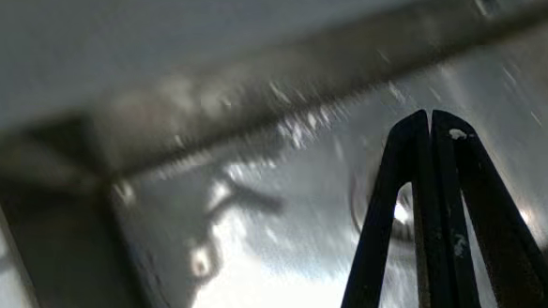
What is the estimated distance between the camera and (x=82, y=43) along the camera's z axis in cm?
33.4

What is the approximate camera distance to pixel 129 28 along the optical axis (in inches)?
13.28

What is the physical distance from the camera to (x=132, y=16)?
0.338 meters

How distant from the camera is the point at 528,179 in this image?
53.9 cm

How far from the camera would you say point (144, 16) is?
1.110 ft
